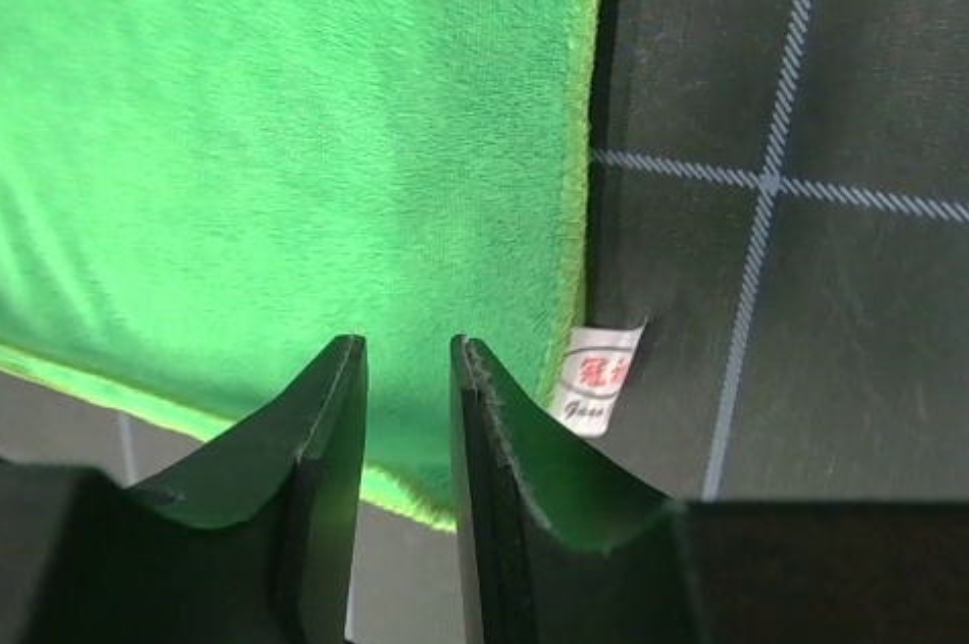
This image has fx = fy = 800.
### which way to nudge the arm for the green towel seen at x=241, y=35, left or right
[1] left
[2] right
1

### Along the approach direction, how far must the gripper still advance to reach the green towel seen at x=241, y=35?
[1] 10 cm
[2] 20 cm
1

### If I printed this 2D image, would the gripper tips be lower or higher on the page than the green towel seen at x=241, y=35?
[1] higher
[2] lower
2

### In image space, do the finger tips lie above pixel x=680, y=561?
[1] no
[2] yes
2

